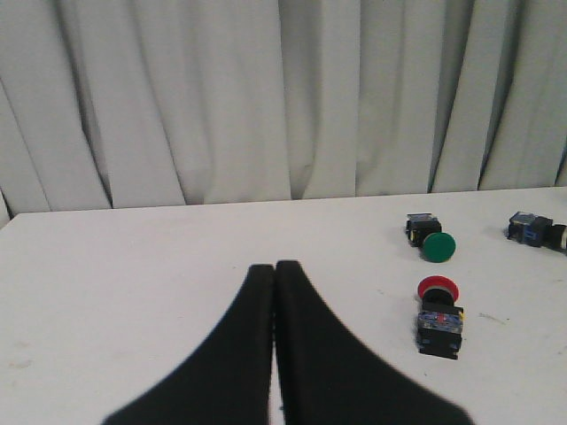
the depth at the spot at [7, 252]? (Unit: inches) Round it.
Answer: About 25 in.
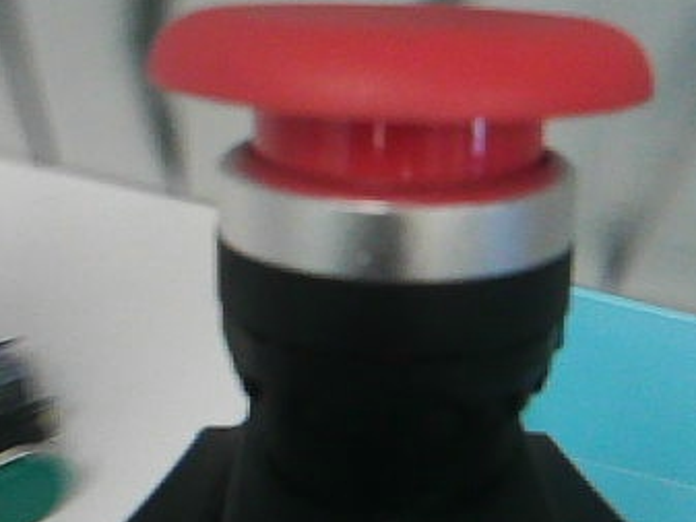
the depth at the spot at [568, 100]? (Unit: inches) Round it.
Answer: About 3 in.
